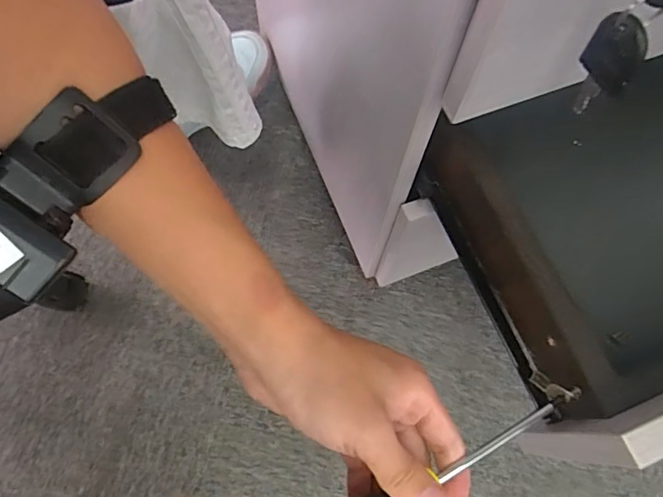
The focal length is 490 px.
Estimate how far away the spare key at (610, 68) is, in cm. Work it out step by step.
Edges: (636, 15), (577, 114)
Actual size ≈ 4.8 cm
Apparent size = sqrt((636 - 577)^2 + (114 - 15)^2) = 115 px
Distance from the camera = focal length * actual size / apparent size = 490 * 4.8 / 115 = 20.5 cm
